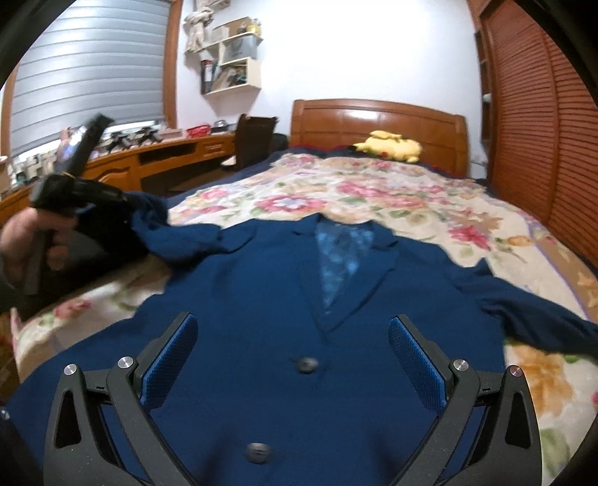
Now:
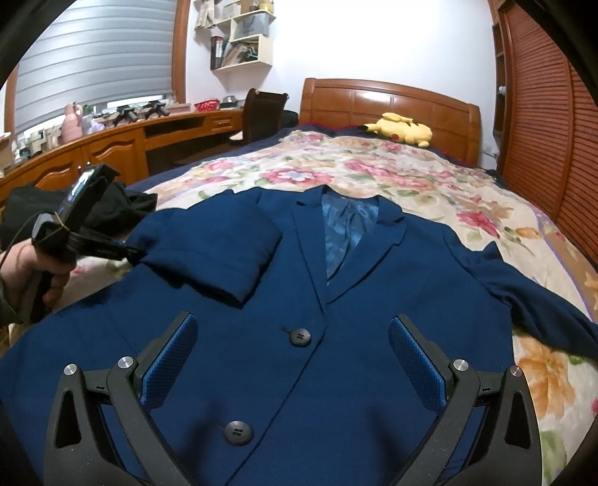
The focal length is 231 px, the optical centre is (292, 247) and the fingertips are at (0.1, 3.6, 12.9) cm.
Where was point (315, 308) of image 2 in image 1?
[317, 338]
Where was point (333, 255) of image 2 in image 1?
[331, 285]
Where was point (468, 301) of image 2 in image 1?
[461, 319]
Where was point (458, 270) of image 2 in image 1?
[451, 290]
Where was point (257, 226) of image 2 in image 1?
[255, 259]
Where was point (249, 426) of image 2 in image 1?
[269, 447]
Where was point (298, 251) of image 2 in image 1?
[296, 283]
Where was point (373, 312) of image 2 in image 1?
[371, 337]
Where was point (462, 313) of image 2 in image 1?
[455, 331]
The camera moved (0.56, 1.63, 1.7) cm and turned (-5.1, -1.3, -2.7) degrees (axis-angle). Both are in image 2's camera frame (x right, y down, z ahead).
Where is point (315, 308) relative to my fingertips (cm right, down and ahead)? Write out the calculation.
In image 1: (317, 338)
Lens distortion: small
Without the rotation = (317, 338) rotated by (5.1, 1.3, 2.7) degrees = (318, 316)
Disparity in y = 316 - 308 = 8 px, too small to triangulate
Estimated depth ≈ 21.8 cm
Right of the camera ≈ 2.2 cm
Down from the camera ≈ 6.0 cm
From the fingertips = (right, down, depth) - fingertips = (2.2, 6.0, 21.8) - (0.1, 3.6, 12.9) = (2.1, 2.4, 8.9) cm
Between the fingers? no
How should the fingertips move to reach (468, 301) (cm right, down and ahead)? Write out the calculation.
In image 1: (461, 319)
Lens distortion: too large to triangulate
Estimated depth ≈ 19.9 cm
Right of the camera ≈ 19.9 cm
Down from the camera ≈ 6.1 cm
From the fingertips = (right, down, depth) - fingertips = (19.9, 6.1, 19.9) - (0.1, 3.6, 12.9) = (19.8, 2.5, 7.0) cm
Between the fingers? no
